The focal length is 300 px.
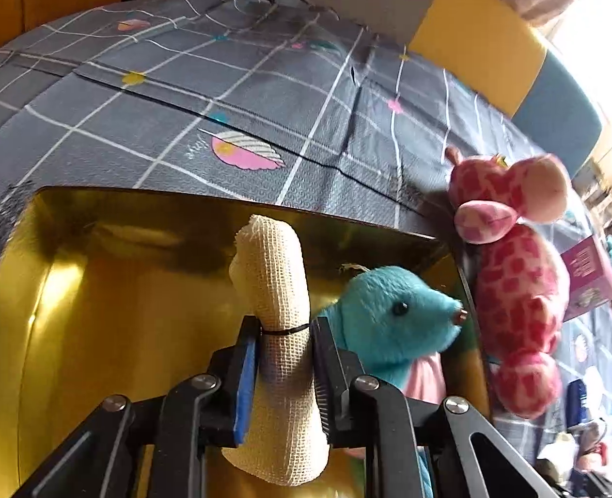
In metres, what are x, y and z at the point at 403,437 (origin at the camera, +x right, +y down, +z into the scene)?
(0.022, 0.041, 0.053)

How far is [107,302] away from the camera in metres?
0.15

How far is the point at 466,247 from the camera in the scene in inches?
11.70

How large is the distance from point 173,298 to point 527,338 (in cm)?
24.4

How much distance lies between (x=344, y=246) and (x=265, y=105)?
0.627 ft

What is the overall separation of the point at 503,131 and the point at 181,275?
0.75m

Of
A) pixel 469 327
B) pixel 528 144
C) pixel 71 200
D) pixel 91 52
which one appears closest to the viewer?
pixel 71 200

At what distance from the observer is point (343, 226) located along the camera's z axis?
0.586 feet

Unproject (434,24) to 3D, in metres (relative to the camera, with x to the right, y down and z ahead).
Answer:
(0.358, -0.593, 0.574)

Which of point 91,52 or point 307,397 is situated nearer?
point 307,397

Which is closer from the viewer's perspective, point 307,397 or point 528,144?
point 307,397

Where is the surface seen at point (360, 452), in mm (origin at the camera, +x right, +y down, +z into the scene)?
(32, 112, 136)

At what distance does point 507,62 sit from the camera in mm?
574

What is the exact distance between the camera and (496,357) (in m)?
0.19

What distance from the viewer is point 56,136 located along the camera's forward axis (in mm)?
185

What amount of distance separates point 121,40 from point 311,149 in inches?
13.25

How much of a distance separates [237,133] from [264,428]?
24.2 centimetres

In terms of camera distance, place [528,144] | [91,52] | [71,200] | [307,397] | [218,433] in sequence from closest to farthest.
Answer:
[218,433], [307,397], [71,200], [91,52], [528,144]

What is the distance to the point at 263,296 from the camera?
0.11 metres

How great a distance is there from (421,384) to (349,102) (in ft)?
1.10

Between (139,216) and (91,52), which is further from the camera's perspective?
(91,52)

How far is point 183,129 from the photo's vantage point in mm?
237

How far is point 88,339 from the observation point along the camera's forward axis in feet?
0.43
